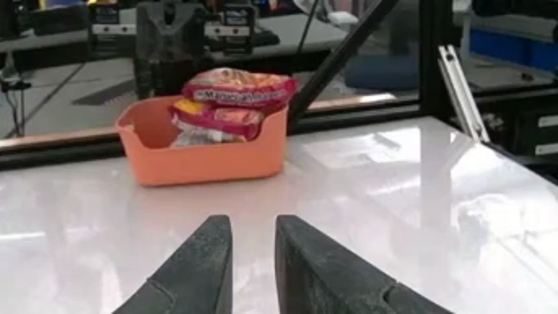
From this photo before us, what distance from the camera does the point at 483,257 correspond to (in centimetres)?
44.0

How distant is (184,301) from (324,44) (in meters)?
1.120

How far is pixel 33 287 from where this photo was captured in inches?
16.99

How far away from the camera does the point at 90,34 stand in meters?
0.557

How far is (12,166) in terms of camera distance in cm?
72.2

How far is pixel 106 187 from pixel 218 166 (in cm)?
14.7

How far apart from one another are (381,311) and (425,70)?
0.764m

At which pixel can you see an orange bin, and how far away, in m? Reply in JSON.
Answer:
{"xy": [196, 160], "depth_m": 0.606}

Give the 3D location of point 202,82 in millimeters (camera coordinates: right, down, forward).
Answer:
(-86, -83, 582)

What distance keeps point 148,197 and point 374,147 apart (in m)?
0.297

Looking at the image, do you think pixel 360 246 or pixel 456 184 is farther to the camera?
pixel 456 184

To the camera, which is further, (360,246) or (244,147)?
(244,147)

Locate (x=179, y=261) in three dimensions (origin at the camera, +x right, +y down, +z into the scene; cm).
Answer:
(-1.6, 1.6, 8.2)

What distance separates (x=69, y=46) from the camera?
107.5cm

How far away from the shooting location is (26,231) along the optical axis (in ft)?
1.739

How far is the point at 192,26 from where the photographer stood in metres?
0.540

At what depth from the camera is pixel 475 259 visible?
438 mm

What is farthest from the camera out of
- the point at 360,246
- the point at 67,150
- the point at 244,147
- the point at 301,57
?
the point at 301,57
